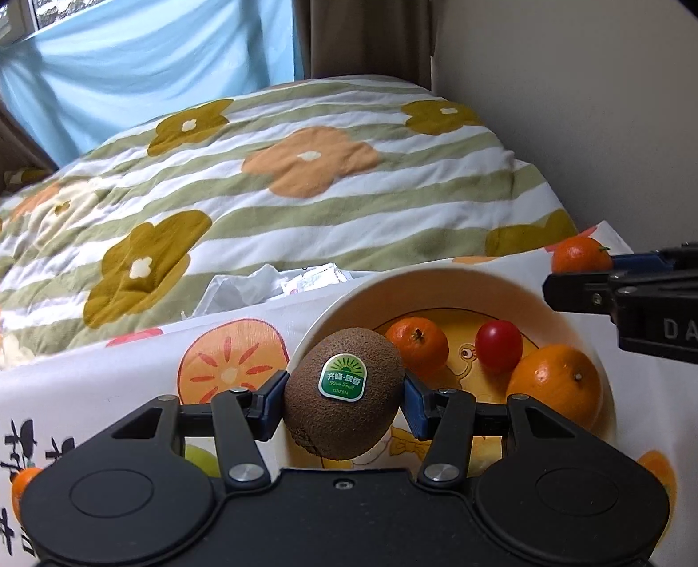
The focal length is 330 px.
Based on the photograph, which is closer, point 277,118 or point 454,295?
point 454,295

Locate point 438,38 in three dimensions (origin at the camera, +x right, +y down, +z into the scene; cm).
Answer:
(33.9, -93.2, 96.4)

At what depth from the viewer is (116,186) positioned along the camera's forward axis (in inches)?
27.79

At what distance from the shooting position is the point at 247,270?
48.8 centimetres

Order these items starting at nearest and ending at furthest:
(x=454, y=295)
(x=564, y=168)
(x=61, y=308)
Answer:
(x=454, y=295), (x=61, y=308), (x=564, y=168)

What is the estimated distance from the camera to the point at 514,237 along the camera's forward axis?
52.1 cm

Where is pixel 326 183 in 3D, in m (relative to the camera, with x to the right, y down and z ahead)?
(-0.044, -0.196, 0.627)

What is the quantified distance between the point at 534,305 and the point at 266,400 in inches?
7.02

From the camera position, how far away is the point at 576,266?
13.1cm

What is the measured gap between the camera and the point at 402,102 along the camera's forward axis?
86.7 cm

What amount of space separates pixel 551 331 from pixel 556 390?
0.212 ft

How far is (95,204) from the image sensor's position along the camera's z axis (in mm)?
663

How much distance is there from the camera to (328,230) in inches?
21.58

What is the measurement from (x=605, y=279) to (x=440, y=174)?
57.8 cm

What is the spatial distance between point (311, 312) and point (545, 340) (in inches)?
6.55

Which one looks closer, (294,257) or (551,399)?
(551,399)

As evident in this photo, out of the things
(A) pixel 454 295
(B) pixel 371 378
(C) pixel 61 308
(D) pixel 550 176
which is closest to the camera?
(B) pixel 371 378

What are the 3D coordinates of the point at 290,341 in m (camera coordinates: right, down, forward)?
(-0.040, 0.039, 0.220)

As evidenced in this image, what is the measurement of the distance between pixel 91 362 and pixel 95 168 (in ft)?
2.948

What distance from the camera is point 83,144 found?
1.013m

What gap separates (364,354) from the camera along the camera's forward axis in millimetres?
129

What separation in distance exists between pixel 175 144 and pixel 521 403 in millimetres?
985

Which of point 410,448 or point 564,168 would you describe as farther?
point 564,168
